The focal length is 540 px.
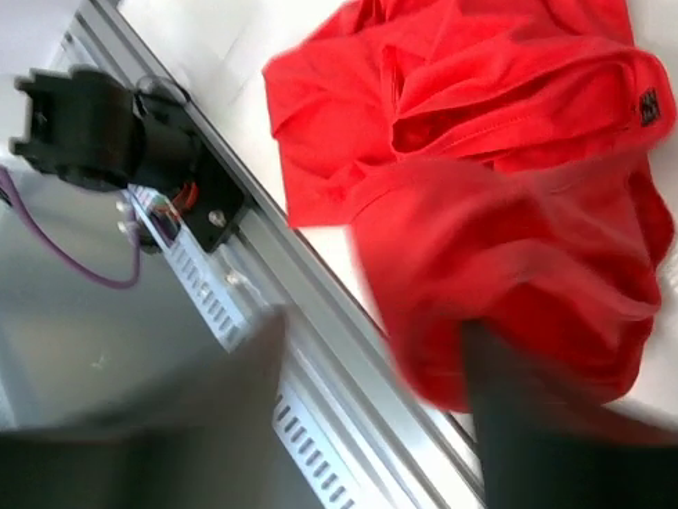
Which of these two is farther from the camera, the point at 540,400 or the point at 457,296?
the point at 457,296

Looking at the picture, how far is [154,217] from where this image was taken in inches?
22.42

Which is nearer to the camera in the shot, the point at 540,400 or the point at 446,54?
the point at 540,400

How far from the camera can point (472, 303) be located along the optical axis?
0.435 ft

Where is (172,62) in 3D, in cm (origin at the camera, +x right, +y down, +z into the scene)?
(-17.4, -20.1, 57.7)

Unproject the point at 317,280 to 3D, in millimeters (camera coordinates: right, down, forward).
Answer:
(-17, 21, 439)

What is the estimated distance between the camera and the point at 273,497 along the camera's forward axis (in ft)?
1.462

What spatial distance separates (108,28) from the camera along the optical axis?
64.9cm

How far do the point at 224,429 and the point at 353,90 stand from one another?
324mm

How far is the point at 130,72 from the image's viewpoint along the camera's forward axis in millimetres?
613

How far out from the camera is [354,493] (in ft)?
1.311

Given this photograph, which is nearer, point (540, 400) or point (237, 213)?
point (540, 400)

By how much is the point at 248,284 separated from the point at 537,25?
1.022 ft

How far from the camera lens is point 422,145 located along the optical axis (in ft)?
1.020

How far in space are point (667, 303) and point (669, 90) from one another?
11.7cm

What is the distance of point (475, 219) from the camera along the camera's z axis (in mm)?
133

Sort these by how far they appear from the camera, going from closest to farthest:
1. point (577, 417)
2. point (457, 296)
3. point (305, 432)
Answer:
point (577, 417)
point (457, 296)
point (305, 432)

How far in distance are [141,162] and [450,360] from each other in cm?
38.9

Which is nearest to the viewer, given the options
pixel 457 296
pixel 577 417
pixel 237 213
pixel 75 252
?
pixel 577 417

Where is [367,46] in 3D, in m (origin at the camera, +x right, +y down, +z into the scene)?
(0.020, -0.143, 0.370)

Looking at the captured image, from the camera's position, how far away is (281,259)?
464 mm

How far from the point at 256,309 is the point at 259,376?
36.1 cm

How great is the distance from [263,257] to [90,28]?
41.4cm
